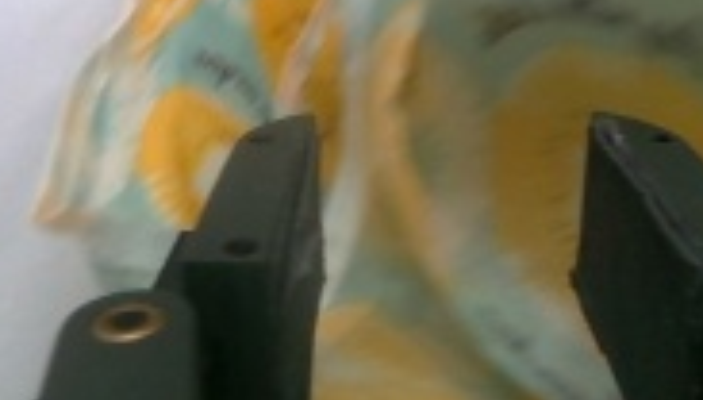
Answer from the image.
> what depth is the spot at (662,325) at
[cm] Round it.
8 centimetres
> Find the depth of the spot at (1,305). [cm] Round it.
18 centimetres
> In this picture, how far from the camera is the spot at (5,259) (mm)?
185 millimetres
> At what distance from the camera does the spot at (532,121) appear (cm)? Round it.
12 centimetres
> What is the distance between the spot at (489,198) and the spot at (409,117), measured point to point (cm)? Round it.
2 centimetres
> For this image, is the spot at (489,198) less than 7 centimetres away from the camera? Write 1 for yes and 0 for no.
0
